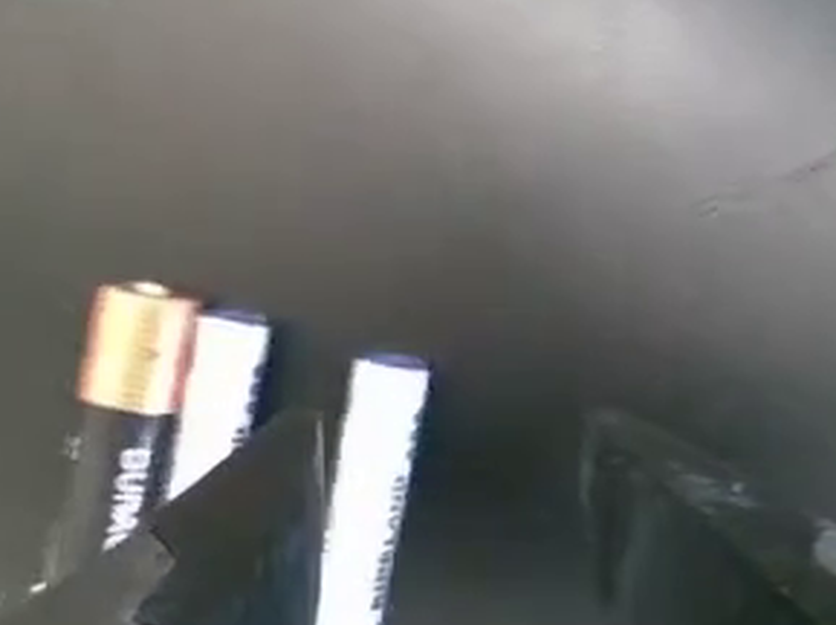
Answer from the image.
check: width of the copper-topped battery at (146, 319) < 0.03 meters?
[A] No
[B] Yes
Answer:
[B] Yes
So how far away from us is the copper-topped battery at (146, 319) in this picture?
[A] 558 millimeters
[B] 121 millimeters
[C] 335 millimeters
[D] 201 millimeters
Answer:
[B] 121 millimeters
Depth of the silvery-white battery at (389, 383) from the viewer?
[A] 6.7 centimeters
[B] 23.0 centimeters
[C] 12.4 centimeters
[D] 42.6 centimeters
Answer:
[C] 12.4 centimeters
